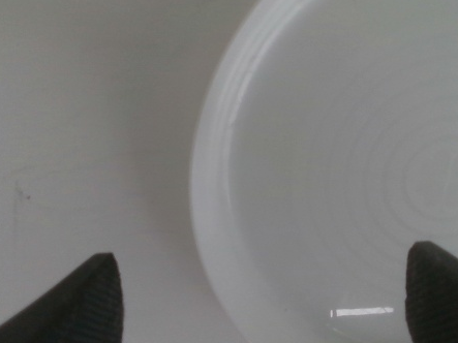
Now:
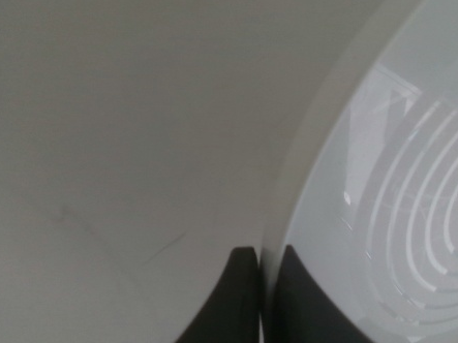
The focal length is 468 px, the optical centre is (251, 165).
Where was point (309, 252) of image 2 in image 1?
moved
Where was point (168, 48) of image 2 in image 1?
out of view
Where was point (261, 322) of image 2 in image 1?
on the gripper
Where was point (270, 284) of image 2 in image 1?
on the gripper
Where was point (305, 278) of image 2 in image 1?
on the gripper
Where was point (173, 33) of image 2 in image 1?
out of view
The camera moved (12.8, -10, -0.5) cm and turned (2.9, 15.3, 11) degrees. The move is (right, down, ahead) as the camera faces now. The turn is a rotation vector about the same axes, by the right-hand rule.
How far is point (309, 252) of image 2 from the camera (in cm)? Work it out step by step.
Match in image 1: it moved, so can't triangulate
Estimated depth ≈ 12.1 cm
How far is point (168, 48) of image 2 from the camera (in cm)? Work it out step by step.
Match in image 1: out of view, so can't triangulate
Estimated depth ≈ 18.4 cm
